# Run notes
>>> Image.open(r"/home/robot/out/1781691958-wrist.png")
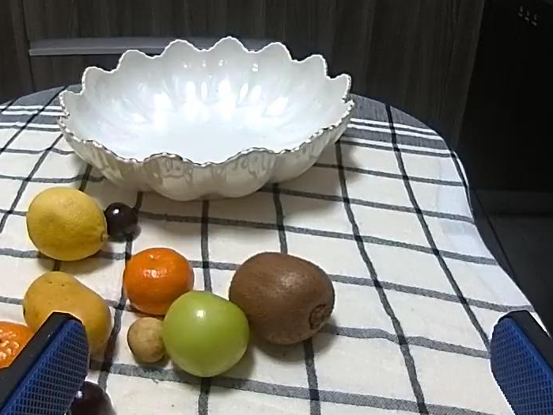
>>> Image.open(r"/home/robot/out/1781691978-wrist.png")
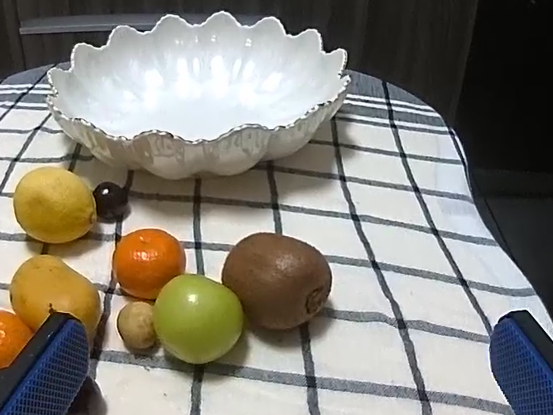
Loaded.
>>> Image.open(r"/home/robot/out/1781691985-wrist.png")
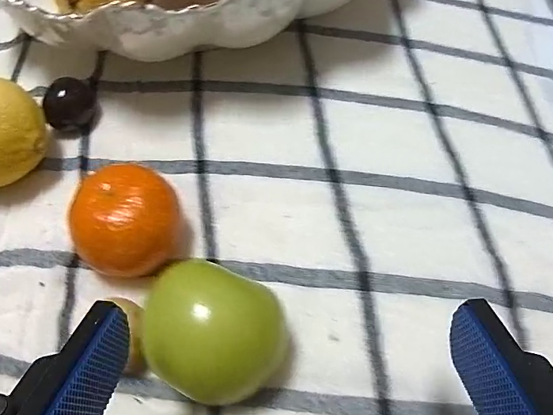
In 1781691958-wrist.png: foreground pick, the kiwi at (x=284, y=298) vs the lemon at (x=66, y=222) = the kiwi
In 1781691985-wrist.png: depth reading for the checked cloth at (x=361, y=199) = 21.5 cm
